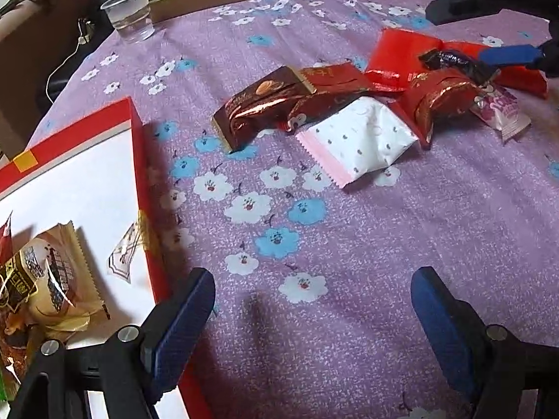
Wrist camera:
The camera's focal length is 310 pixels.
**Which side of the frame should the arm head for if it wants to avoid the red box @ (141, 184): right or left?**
right

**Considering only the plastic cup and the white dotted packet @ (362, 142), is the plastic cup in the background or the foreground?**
the background

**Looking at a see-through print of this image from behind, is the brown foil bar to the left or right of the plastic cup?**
left

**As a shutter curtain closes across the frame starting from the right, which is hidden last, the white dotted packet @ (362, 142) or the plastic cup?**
the plastic cup

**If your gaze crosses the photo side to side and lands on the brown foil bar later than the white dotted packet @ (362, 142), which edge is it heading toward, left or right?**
left

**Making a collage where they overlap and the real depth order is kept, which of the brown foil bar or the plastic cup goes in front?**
the brown foil bar

